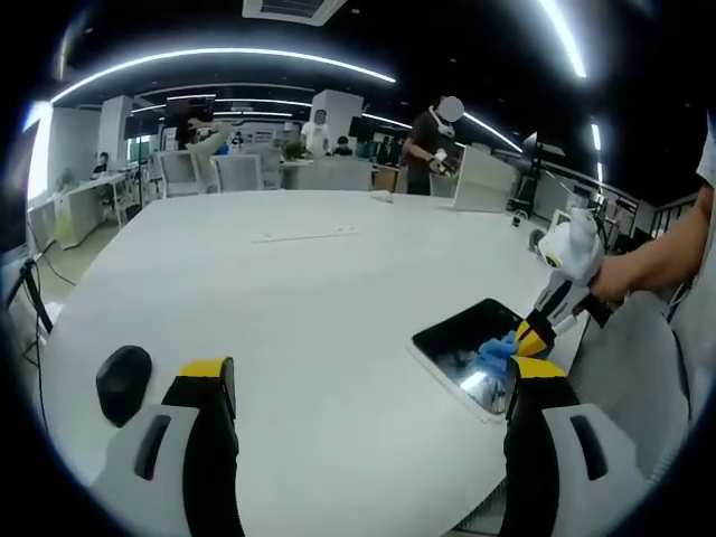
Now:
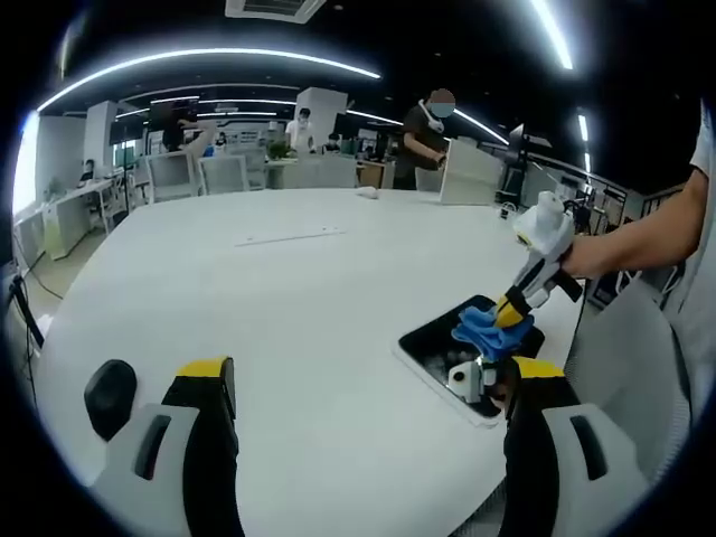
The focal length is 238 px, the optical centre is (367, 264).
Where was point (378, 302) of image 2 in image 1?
[392, 301]
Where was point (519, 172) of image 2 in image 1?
[532, 181]
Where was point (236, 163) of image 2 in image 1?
[251, 163]
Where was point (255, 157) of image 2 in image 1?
[270, 157]
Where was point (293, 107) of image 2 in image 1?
[309, 109]
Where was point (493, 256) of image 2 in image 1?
[505, 263]
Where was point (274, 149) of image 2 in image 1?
[289, 150]
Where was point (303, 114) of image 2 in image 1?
[319, 116]
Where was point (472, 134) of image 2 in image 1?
[486, 141]
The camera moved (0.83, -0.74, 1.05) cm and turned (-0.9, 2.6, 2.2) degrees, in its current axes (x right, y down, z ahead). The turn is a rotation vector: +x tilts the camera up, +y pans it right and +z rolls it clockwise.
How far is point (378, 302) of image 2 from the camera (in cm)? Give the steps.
In image 1: (392, 301)
Lens distortion: small
With the camera's turn undone = (392, 301) rotated by (0.9, -2.6, -2.2) degrees = (382, 296)
Parallax in y = 296 - 302 = -6 px, too small to triangulate
Estimated depth: about 38.3 cm
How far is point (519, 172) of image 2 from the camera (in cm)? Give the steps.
In image 1: (532, 181)
Lens distortion: too large to triangulate
Estimated depth: about 218.9 cm
